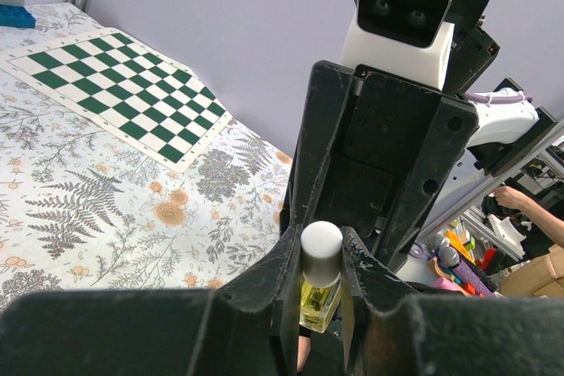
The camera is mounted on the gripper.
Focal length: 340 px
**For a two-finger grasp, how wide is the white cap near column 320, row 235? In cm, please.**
approximately 1.2 cm

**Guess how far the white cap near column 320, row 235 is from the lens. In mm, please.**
approximately 127 mm

